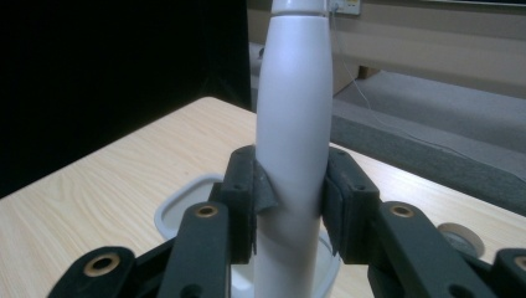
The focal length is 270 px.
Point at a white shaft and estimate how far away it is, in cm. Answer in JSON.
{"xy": [294, 98], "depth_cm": 7.8}
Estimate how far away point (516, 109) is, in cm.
164.0
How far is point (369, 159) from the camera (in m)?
0.43
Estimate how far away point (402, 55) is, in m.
1.33
